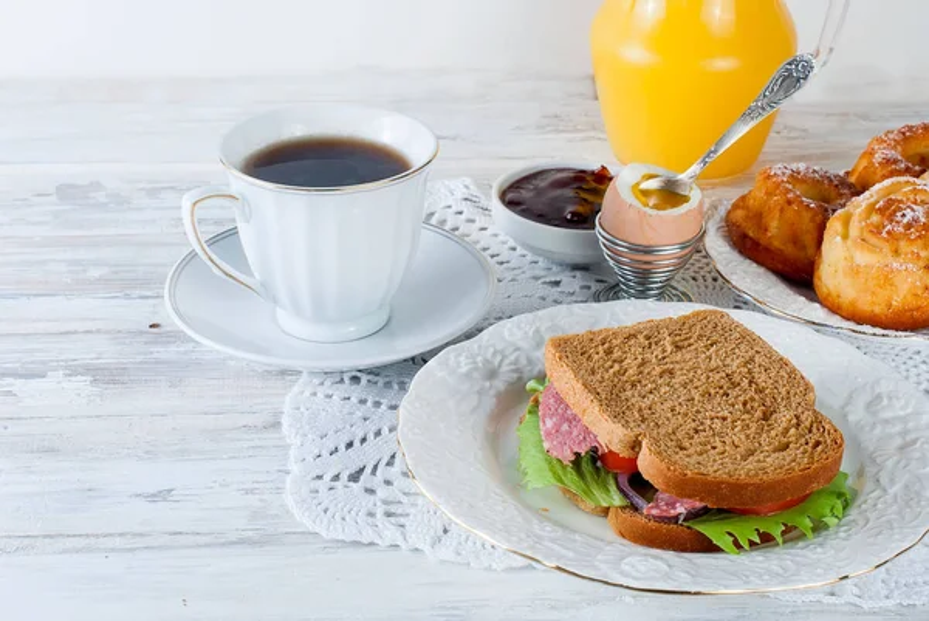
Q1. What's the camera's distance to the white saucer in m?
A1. 0.752

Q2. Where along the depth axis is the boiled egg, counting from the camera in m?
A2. 0.772

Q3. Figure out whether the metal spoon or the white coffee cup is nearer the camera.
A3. white coffee cup

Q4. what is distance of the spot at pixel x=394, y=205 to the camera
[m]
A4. 0.728

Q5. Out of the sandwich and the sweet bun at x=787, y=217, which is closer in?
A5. sandwich

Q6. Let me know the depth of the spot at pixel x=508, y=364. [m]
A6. 0.722

